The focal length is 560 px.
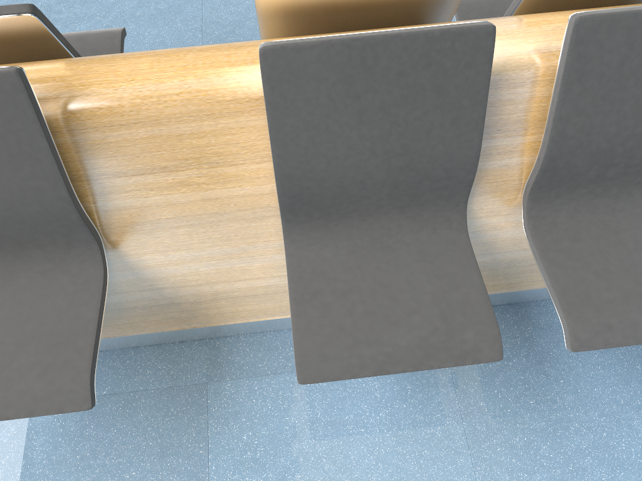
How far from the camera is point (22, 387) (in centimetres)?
128

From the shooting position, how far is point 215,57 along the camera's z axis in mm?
1254

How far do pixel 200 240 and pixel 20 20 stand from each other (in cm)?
65

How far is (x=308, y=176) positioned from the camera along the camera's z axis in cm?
131

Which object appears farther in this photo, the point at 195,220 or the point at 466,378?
the point at 466,378

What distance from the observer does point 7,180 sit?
124cm

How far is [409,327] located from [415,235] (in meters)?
0.27

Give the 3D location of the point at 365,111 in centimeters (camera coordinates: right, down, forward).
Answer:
(10, -28, 122)

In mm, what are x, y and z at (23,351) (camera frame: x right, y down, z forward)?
(-709, 265, 1326)

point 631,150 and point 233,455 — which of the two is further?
point 233,455

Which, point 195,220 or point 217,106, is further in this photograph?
point 195,220

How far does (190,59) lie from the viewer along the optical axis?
4.11ft

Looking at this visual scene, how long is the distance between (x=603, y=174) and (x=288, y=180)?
81 cm

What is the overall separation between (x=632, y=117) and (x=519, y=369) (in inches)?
31.2

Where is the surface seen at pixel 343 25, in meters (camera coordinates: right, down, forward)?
(0.06, -0.54, 1.39)

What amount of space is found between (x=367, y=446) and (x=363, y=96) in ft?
3.22

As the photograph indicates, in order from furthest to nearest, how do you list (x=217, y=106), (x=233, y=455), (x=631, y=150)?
(x=233, y=455) → (x=631, y=150) → (x=217, y=106)

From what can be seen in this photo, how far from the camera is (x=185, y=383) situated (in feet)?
5.53

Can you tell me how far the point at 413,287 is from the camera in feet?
4.58

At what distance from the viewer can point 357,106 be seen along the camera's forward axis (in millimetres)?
1213

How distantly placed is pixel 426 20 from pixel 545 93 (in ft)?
1.15

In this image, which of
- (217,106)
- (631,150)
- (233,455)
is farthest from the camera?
(233,455)

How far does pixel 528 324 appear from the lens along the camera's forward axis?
5.77 ft
